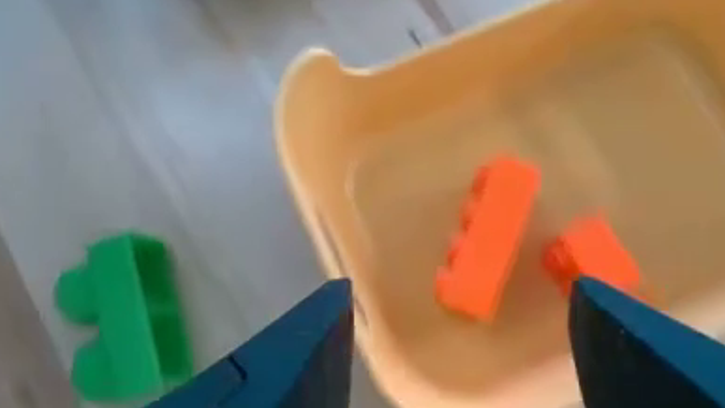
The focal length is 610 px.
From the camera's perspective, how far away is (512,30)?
0.826 feet

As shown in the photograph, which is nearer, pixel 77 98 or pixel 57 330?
pixel 57 330

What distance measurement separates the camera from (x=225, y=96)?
298 mm

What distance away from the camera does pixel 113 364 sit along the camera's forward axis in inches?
9.42

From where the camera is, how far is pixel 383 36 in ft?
0.989

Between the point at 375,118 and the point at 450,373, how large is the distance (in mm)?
114

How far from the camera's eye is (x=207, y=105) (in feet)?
0.976

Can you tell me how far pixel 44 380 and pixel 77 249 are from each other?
0.057m

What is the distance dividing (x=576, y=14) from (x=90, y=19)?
0.773 feet

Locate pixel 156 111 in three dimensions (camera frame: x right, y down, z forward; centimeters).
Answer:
(-9.8, -4.4, 29.8)

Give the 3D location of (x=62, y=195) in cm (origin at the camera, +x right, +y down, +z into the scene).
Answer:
(-13.8, -0.4, 29.1)

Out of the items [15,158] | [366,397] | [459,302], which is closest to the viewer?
[459,302]

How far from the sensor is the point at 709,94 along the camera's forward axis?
0.275 metres

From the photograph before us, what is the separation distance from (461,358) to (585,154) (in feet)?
0.362

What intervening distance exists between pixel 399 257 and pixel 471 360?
0.054m

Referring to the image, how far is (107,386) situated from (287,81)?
0.139 metres

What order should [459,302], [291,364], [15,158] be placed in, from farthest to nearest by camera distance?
[15,158] > [459,302] > [291,364]

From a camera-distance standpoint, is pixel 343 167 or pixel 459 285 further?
pixel 343 167

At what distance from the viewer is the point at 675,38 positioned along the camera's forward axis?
0.927 feet

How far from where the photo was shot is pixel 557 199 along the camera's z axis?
10.70 inches

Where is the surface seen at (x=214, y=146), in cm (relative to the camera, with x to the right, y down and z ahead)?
(-6.9, -2.7, 29.2)

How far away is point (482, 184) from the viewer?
0.827 feet
